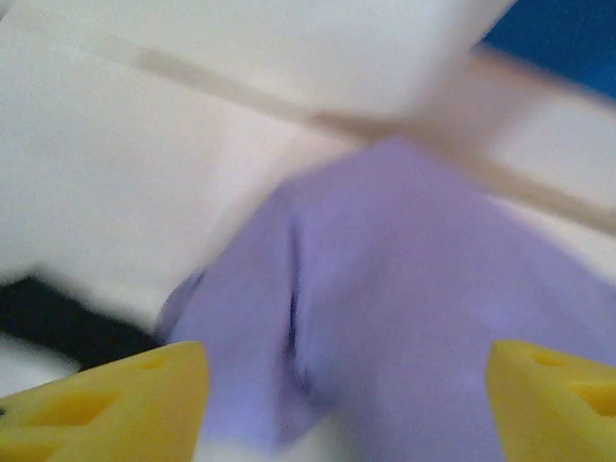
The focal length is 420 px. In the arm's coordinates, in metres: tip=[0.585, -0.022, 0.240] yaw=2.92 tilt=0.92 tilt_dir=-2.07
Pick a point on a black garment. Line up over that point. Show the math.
Black garment: pixel (38, 313)
Going straight down, the gripper lands at: (240, 384)
Error right in the picture ≈ -0.114 m
Error up in the picture ≈ 0.034 m
Picture right, in the arm's axes = (cos(yaw), sin(yaw)) = (cos(2.92), sin(2.92)) = (-0.976, 0.220)
Picture up, in the arm's axes = (-sin(yaw), cos(yaw)) = (-0.220, -0.976)
Move = error right × picture right + error up × picture up = -0.114 × (-0.976, 0.220) + 0.034 × (-0.220, -0.976) = (0.104, -0.058) m
New position = tip + move = (0.585, -0.022) + (0.104, -0.058) = (0.689, -0.080) m
Length of the move = √(0.104² + (-0.058)²) = 0.119 m
Lined up before the move (within 0.02 m)? 0.119 ≥ 0.02, so no
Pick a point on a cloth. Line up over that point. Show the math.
Cloth: pixel (366, 291)
Going straight down, the gripper lands at: (240, 384)
Error right in the picture ≈ 0.088 m
Error up in the picture ≈ 0.066 m
Picture right, in the arm's axes = (cos(yaw), sin(yaw)) = (cos(2.92), sin(2.92)) = (-0.976, 0.220)
Picture up, in the arm's axes = (-sin(yaw), cos(yaw)) = (-0.220, -0.976)
Move = error right × picture right + error up × picture up = 0.088 × (-0.976, 0.220) + 0.066 × (-0.220, -0.976) = (-0.100, -0.045) m
New position = tip + move = (0.585, -0.022) + (-0.100, -0.045) = (0.485, -0.067) m
Length of the move = √((-0.100)² + (-0.045)²) = 0.110 m
Lined up before the move (within 0.02 m)? 0.110 ≥ 0.02, so no
